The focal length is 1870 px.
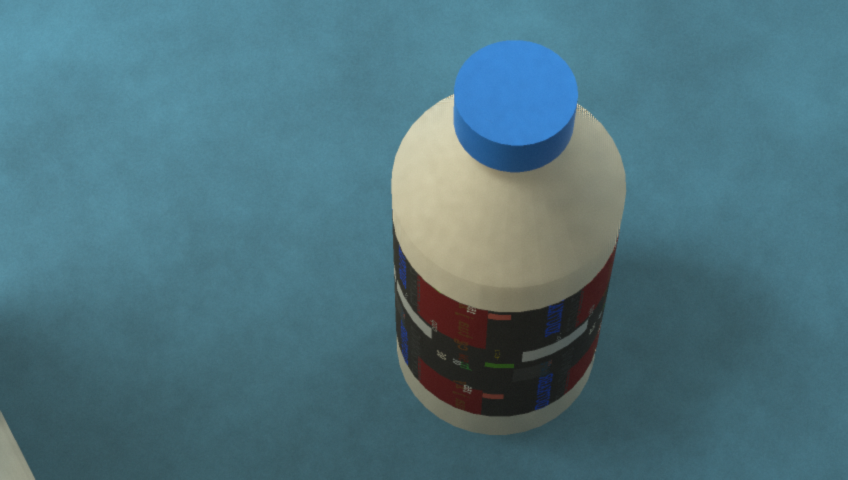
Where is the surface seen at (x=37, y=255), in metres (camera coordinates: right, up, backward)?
(-0.123, -0.005, -0.597)

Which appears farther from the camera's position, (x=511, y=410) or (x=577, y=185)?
(x=511, y=410)

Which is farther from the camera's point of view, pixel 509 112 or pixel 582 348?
pixel 582 348

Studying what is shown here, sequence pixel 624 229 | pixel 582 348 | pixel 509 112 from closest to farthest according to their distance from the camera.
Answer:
pixel 509 112 < pixel 582 348 < pixel 624 229

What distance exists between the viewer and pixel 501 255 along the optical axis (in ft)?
1.551

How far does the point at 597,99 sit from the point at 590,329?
11.9 cm

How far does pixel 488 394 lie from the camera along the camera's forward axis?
0.540 meters

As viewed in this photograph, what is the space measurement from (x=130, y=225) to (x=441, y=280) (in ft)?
0.501

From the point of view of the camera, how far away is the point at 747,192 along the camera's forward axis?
1.992 feet

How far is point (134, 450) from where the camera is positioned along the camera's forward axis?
56.6 cm

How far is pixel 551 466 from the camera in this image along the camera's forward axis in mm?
564

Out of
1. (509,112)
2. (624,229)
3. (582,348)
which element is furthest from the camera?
(624,229)

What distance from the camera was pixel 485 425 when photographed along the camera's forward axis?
1.844 feet

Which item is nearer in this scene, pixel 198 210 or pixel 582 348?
pixel 582 348

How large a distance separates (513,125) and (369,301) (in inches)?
6.06

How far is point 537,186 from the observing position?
463 mm

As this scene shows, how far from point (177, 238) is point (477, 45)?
0.122 metres

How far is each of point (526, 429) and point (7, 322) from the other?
0.544ft

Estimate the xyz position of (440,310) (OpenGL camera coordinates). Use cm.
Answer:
(0.4, -1.9, -50.3)

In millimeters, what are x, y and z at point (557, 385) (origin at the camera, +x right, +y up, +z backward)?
(39, -43, -546)

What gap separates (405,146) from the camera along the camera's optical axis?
49.3cm

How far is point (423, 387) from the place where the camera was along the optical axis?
0.561 meters
